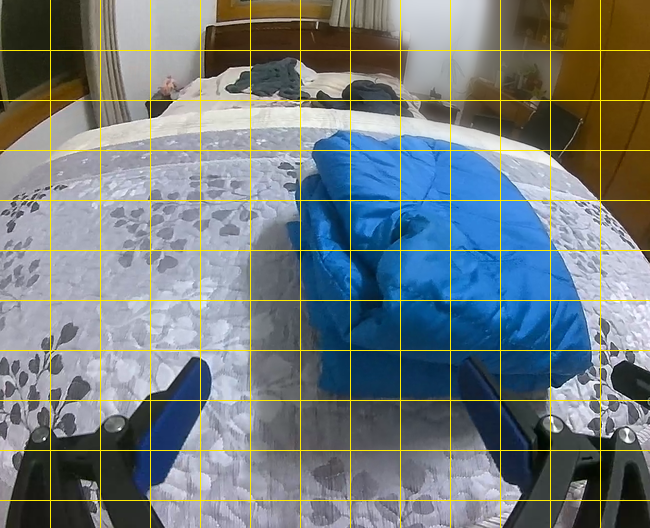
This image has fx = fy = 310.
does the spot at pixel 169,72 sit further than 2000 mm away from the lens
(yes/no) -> Yes.
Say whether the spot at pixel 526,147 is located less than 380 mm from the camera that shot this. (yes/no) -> No.
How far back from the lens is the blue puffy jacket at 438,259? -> 152 mm.
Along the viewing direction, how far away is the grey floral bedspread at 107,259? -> 320 mm.
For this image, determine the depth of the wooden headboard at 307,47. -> 2333 mm.
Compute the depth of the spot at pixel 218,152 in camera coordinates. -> 524 mm.
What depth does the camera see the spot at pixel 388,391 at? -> 208 mm.
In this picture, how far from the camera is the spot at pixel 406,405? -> 230 mm.
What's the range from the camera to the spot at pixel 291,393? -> 233 mm.
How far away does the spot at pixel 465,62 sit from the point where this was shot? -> 2474 mm.
